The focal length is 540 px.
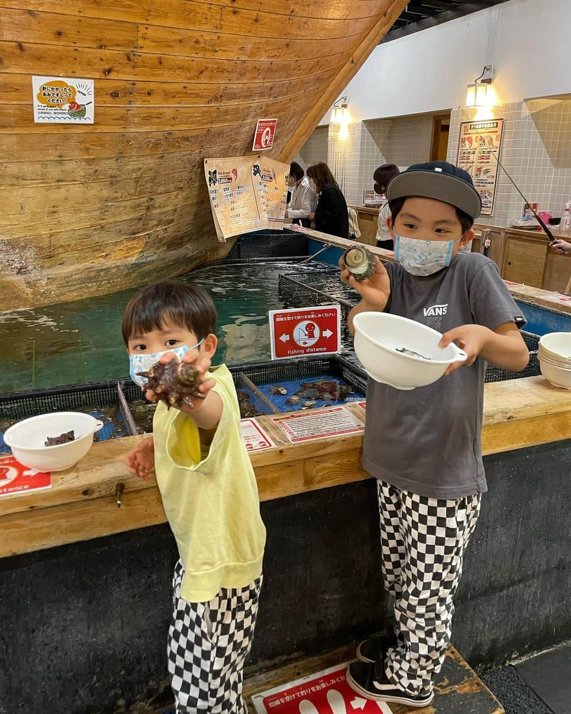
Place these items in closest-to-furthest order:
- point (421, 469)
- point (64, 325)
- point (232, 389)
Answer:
point (232, 389) < point (421, 469) < point (64, 325)

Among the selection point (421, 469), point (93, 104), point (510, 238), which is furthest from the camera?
point (510, 238)

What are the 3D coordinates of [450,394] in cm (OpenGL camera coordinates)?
(42, -10, -135)

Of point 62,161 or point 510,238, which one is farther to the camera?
point 510,238

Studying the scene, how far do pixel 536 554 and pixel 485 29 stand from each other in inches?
314

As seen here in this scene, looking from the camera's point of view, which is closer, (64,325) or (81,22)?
(81,22)

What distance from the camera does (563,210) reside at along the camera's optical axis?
7402 millimetres

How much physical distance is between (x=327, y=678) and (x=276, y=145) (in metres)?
4.48

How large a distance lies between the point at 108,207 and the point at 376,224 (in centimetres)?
681

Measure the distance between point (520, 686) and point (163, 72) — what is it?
3.50m

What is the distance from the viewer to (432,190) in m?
1.29

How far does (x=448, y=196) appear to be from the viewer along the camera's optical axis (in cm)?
128

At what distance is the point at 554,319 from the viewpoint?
9.41 feet

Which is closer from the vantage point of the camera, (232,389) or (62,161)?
(232,389)

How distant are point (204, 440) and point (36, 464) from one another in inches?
18.4

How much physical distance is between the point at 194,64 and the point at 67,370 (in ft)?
6.52

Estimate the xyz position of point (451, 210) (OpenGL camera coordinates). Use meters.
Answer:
(0.40, 0.36, -1.30)

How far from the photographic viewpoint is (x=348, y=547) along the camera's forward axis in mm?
1744

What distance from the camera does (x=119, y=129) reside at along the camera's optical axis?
336 cm

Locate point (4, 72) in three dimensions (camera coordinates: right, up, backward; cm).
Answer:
(-141, 143, -270)

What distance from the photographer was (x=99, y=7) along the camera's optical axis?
2.66 metres

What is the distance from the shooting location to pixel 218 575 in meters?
1.16

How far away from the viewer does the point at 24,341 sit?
3436 millimetres
